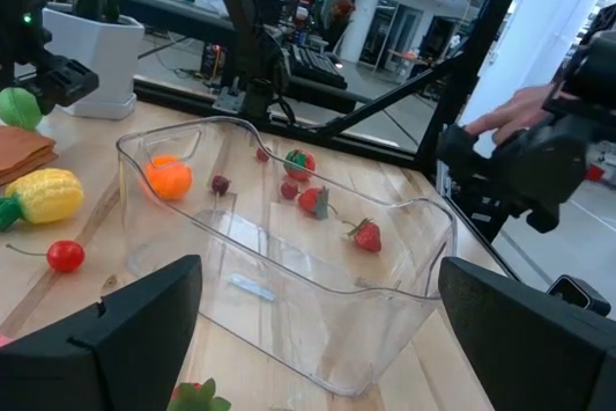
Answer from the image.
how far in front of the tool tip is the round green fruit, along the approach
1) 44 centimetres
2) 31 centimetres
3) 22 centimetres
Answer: 2
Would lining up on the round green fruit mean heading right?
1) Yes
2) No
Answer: 2
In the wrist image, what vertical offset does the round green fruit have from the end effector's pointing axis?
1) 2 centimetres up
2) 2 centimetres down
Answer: 1
